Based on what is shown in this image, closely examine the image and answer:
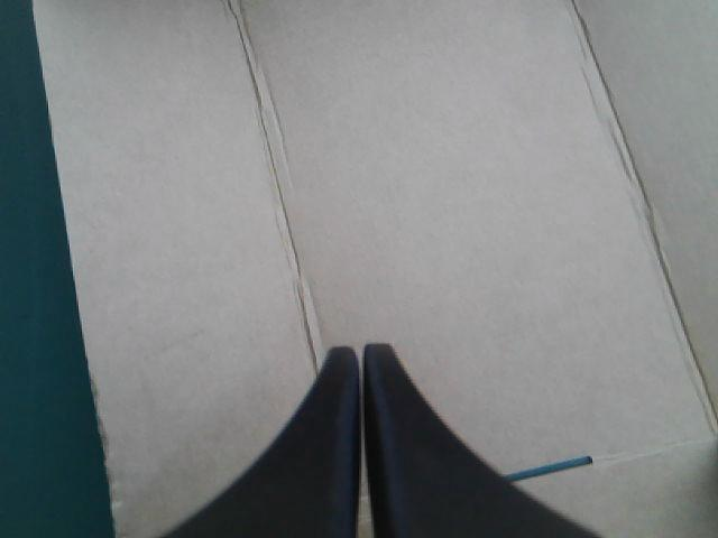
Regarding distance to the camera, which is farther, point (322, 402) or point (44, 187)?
point (44, 187)

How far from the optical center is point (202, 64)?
30.2cm

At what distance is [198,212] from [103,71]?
0.096m

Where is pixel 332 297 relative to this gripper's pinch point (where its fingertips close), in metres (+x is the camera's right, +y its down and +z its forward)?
(-0.013, -0.003, 0.160)

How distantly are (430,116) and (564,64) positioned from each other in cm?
7.2

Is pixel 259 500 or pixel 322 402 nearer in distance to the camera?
pixel 259 500

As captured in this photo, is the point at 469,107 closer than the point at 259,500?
No

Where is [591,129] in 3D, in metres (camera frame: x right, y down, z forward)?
(0.118, -0.056, 0.279)

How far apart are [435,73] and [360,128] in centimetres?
4.9

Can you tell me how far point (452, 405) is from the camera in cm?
26.9

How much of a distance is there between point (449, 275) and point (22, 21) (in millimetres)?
272

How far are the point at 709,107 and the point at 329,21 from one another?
196 millimetres

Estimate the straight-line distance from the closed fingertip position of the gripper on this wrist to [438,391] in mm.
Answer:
160

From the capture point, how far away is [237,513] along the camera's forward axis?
0.205 feet

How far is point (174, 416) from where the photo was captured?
0.278 metres

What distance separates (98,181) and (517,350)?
0.764ft

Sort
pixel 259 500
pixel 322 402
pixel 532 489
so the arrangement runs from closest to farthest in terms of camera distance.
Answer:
1. pixel 259 500
2. pixel 322 402
3. pixel 532 489

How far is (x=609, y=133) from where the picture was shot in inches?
10.96

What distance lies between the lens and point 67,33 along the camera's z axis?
31.0 cm

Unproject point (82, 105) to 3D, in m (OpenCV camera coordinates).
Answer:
(-0.147, -0.074, 0.304)

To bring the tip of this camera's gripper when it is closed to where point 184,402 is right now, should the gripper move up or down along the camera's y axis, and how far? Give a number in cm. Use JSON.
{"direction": "down", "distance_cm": 4.9}

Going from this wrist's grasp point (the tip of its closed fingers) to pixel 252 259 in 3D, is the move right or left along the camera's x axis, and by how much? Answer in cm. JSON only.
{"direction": "left", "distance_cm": 5.4}

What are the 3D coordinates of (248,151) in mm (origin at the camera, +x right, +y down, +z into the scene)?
(-56, -47, 293)

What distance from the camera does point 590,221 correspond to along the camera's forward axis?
0.898 ft

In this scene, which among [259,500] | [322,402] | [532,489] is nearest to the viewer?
[259,500]

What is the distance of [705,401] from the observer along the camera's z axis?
0.259 m

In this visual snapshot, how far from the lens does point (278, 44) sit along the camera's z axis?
0.986 ft
